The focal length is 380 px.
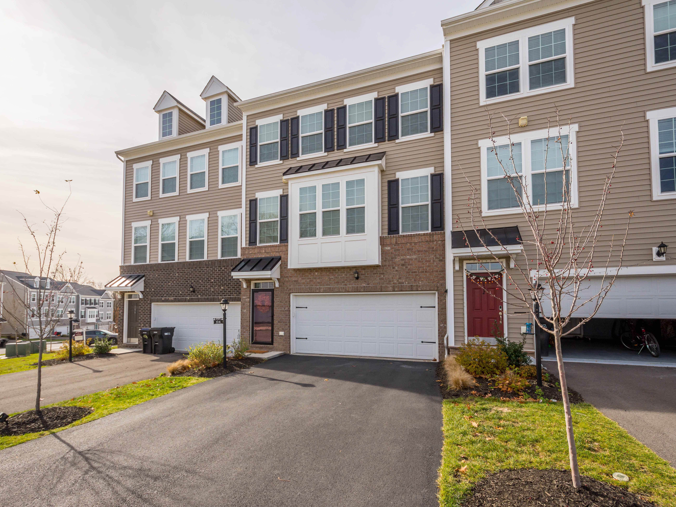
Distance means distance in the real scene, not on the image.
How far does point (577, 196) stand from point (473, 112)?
3.55m

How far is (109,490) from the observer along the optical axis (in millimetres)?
4090

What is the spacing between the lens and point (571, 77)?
10.0 meters

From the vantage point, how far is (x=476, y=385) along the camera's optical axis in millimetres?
7577

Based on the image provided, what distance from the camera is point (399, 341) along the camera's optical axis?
1159 cm

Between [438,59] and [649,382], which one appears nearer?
[649,382]

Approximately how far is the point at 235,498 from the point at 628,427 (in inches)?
211

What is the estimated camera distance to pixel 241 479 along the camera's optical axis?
14.4 feet

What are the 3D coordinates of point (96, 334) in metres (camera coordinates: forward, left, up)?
(33.66, 22.34, -7.48)

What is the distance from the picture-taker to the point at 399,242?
38.0 feet

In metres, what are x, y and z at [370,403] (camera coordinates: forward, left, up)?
(7.18, -0.61, -2.85)

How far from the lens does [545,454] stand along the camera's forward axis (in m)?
4.65

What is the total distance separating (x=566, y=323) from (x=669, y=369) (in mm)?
7097

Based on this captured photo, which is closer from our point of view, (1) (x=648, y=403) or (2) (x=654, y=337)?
(1) (x=648, y=403)

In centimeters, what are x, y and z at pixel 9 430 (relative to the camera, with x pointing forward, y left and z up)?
(587, 535, -287)

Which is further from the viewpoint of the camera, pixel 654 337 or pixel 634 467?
pixel 654 337

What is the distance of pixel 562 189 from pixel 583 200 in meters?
0.56

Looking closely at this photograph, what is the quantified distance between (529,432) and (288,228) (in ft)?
30.7

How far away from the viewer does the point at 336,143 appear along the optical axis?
12.9m

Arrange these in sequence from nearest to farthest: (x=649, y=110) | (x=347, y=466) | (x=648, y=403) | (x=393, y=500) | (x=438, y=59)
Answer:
(x=393, y=500), (x=347, y=466), (x=648, y=403), (x=649, y=110), (x=438, y=59)

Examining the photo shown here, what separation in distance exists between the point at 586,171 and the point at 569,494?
8.33 m

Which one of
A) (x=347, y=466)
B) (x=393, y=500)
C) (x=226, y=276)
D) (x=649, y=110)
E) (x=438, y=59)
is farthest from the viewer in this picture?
(x=226, y=276)

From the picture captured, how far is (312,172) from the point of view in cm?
1257
